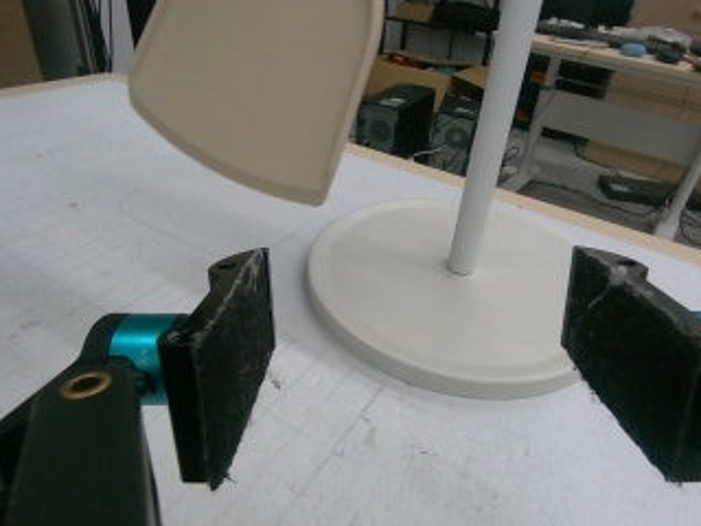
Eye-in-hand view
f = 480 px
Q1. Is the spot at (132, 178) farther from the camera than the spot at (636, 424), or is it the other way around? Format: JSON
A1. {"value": "spot at (132, 178)"}

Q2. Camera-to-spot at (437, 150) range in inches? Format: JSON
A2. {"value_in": 70.7}

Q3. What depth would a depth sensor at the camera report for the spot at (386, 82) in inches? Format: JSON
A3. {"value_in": 98.7}

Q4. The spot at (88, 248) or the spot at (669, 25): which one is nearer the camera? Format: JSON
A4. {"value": "spot at (88, 248)"}

